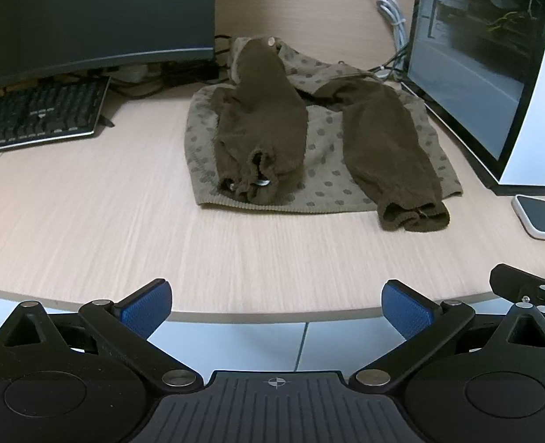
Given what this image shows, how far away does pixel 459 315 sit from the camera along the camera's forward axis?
0.085 m

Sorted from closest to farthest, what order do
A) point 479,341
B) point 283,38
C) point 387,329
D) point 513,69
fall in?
1. point 479,341
2. point 387,329
3. point 513,69
4. point 283,38

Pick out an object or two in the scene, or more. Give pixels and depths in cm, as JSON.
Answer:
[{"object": "brown garment", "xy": [318, 140], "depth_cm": 38.2}]

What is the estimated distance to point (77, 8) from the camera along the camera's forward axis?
356mm

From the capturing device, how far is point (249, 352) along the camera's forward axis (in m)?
0.230

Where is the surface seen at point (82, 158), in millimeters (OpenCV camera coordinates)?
(-258, -83, 390)

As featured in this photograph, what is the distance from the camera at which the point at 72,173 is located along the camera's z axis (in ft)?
1.198

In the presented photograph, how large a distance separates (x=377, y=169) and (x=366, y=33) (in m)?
0.438

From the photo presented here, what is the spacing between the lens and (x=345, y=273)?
27.4 centimetres

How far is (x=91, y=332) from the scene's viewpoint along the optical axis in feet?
0.261

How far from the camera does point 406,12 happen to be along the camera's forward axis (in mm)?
561

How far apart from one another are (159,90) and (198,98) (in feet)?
0.489

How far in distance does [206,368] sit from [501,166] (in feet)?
1.299

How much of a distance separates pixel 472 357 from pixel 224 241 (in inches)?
9.91

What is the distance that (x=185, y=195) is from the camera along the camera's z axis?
0.343m

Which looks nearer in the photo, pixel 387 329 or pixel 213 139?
pixel 387 329

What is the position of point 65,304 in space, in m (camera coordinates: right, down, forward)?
(-0.174, 0.072, 0.234)

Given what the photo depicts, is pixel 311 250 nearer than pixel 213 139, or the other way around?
pixel 311 250
